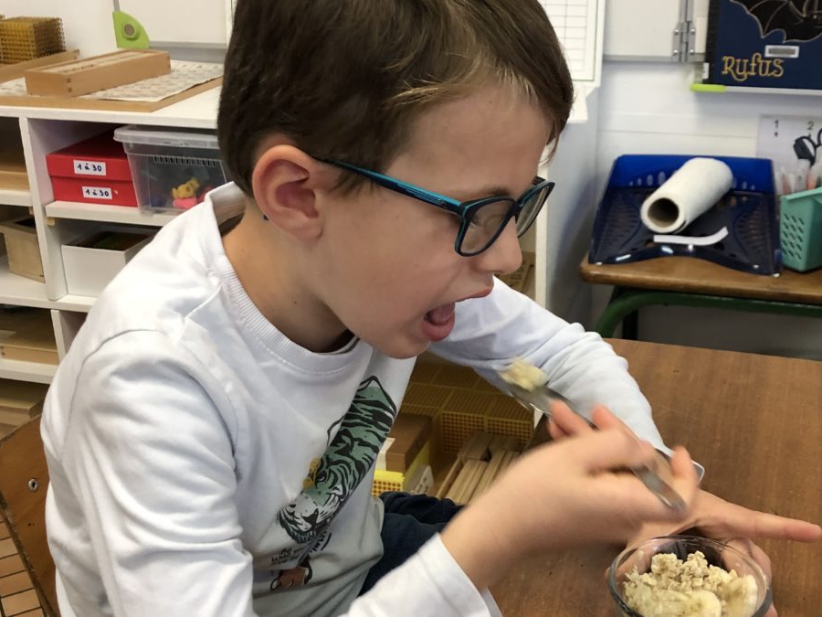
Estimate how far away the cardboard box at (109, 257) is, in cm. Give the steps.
Edge pixels: (132, 227), (68, 294)
Physical size across the view: about 18.8 cm
Size in pixels = sqrt((132 - 68)^2 + (294 - 227)^2) = 93 px
Focal length: about 890 px
Distance = focal length * physical size / size in pixels = 890 * 18.8 / 93 = 179.9 cm
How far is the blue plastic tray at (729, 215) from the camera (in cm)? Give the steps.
Edge pixels: (598, 205), (778, 217)
Physical size across the view: about 34.5 cm
Size in pixels = sqrt((778 - 598)^2 + (217 - 205)^2) = 180 px
Distance = focal length * physical size / size in pixels = 890 * 34.5 / 180 = 170.6 cm
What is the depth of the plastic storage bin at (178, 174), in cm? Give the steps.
Edge pixels: (114, 132), (229, 179)
Physical size across the view: about 23.5 cm
Size in pixels = sqrt((229 - 114)^2 + (179 - 132)^2) = 124 px
Distance = focal length * physical size / size in pixels = 890 * 23.5 / 124 = 168.7 cm
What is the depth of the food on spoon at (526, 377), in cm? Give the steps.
Edge pixels: (503, 369), (546, 383)
Physical size across the view: about 4.5 cm
Size in pixels = sqrt((546 - 503)^2 + (383 - 369)^2) = 45 px
Distance = focal length * physical size / size in pixels = 890 * 4.5 / 45 = 89.0 cm
